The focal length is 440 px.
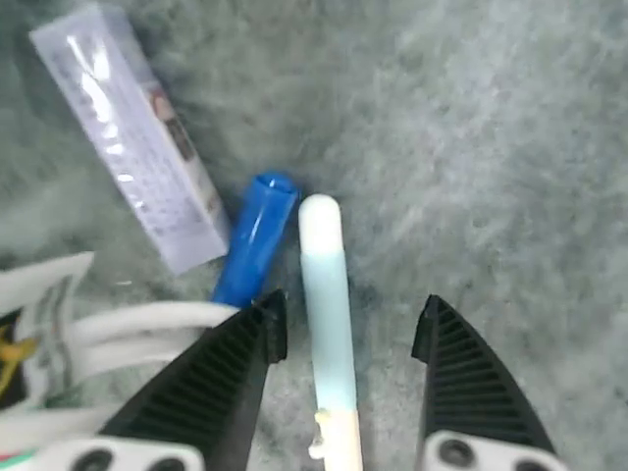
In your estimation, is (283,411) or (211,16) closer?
(211,16)

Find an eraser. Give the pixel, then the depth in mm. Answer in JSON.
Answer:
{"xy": [137, 148], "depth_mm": 100}

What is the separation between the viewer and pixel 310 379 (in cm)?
13.7

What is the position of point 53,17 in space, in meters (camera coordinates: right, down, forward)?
(-0.066, -0.054, 0.108)

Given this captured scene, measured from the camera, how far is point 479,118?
120 mm

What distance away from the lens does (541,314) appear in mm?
136

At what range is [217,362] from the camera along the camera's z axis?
10.1cm

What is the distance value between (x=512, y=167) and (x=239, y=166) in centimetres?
7.6

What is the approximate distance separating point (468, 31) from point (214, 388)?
0.106 meters

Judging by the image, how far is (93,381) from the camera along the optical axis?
0.443 ft

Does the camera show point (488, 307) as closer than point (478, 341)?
No

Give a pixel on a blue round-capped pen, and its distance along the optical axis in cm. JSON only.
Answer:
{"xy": [252, 240], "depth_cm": 11.3}

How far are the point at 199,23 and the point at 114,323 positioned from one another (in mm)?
79

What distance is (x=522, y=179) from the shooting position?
0.125m

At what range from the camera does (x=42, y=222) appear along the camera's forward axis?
121mm

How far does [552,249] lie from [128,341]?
123 millimetres

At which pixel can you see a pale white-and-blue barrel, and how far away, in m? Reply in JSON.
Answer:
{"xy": [324, 285], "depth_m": 0.119}

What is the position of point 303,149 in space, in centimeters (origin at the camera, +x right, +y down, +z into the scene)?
(-0.5, -2.3, 11.9)

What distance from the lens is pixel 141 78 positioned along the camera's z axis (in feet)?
0.326
